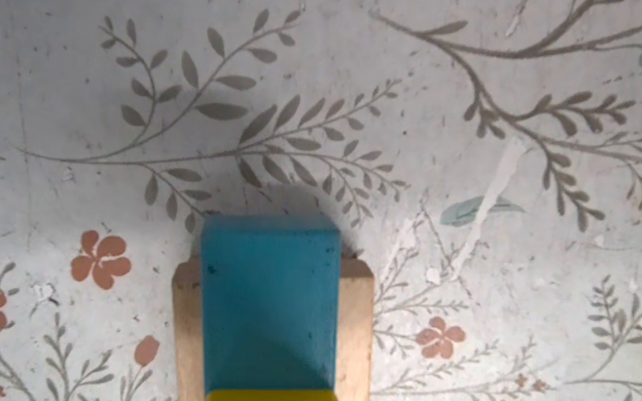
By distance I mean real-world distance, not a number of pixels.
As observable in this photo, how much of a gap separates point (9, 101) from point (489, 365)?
0.519 ft

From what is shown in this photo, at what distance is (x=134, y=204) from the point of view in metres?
0.15

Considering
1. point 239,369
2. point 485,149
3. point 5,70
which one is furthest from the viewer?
point 485,149

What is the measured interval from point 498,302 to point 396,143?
0.06 meters

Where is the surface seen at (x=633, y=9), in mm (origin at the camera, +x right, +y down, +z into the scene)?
(84, -47, 156)

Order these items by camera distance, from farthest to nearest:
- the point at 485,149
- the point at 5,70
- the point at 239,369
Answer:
the point at 485,149 → the point at 5,70 → the point at 239,369

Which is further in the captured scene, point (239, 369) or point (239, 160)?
point (239, 160)

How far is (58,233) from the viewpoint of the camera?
0.15 meters

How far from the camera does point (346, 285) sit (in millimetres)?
129

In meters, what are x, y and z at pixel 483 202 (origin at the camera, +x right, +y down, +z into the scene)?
(0.047, 0.001, 0.161)

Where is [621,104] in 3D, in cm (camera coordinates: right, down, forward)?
(8.5, -2.5, 16.1)

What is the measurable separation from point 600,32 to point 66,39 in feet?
0.47

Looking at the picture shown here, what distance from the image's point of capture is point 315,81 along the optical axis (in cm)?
14.9

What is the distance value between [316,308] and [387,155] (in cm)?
5.6

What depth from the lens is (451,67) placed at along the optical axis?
0.15 m

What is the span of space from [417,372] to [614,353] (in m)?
0.06

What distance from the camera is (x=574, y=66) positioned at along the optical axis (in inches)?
6.17

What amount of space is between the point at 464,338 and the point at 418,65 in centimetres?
7.9

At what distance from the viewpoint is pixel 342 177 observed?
0.15m

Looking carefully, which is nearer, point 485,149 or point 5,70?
point 5,70

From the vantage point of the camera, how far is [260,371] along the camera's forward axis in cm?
11.4

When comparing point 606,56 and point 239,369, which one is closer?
point 239,369

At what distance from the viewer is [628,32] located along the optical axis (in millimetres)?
157
